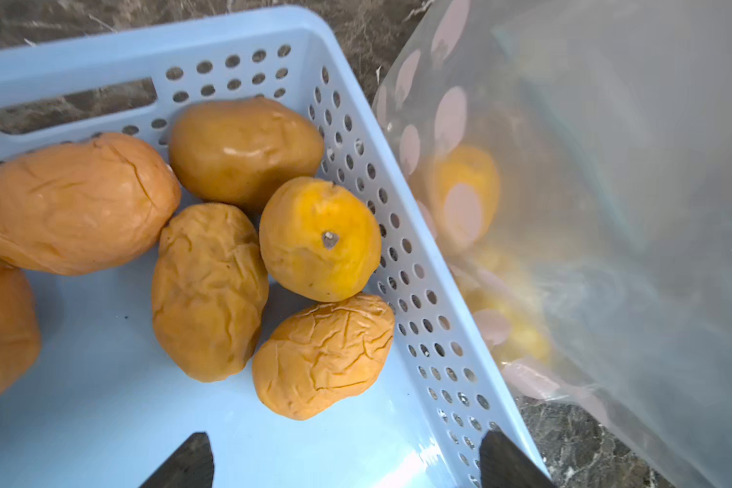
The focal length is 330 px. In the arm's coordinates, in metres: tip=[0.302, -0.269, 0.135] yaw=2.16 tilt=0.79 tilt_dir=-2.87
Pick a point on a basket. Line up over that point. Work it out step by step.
Basket: at (9, 476)
Spot straight below the gripper: (299, 410)
Error right in the image ≈ -0.136 m
Error up in the image ≈ -0.027 m
Image right, in the arm's axes = (cos(yaw), sin(yaw)) = (cos(2.16), sin(2.16)) = (-0.556, 0.831)
Image up, in the arm's axes = (-sin(yaw), cos(yaw)) = (-0.831, -0.556)
Move = error right * image right + error up * image up = -0.136 * (-0.556, 0.831) + (-0.027) * (-0.831, -0.556) = (0.098, -0.098) m
Target = tip + move = (0.302, -0.269) + (0.098, -0.098) = (0.400, -0.367) m
Length of the move = sqrt(0.098^2 + (-0.098)^2) = 0.139 m
Lined up before the move (within 0.02 m)? 0.139 >= 0.02, so no
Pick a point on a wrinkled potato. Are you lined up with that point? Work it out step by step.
Wrinkled potato: at (319, 361)
Spot straight below the gripper: (299, 410)
Error right in the image ≈ 0.009 m
Error up in the image ≈ 0.024 m
Image right, in the arm's axes = (cos(yaw), sin(yaw)) = (cos(2.16), sin(2.16)) = (-0.556, 0.831)
Image up, in the arm's axes = (-sin(yaw), cos(yaw)) = (-0.831, -0.556)
Move = error right * image right + error up * image up = 0.009 * (-0.556, 0.831) + 0.024 * (-0.831, -0.556) = (-0.025, -0.006) m
Target = tip + move = (0.302, -0.269) + (-0.025, -0.006) = (0.277, -0.275) m
Length of the move = sqrt((-0.025)^2 + (-0.006)^2) = 0.026 m
Lined up (within 0.02 m)? 0.026 >= 0.02, so no
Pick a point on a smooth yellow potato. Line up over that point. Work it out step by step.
Smooth yellow potato: at (241, 145)
Spot straight below the gripper: (299, 410)
Error right in the image ≈ -0.038 m
Error up in the image ≈ 0.128 m
Image right, in the arm's axes = (cos(yaw), sin(yaw)) = (cos(2.16), sin(2.16)) = (-0.556, 0.831)
Image up, in the arm's axes = (-sin(yaw), cos(yaw)) = (-0.831, -0.556)
Move = error right * image right + error up * image up = -0.038 * (-0.556, 0.831) + 0.128 * (-0.831, -0.556) = (-0.085, -0.103) m
Target = tip + move = (0.302, -0.269) + (-0.085, -0.103) = (0.217, -0.372) m
Length of the move = sqrt((-0.085)^2 + (-0.103)^2) = 0.134 m
Lined up before the move (within 0.02 m)? 0.134 >= 0.02, so no
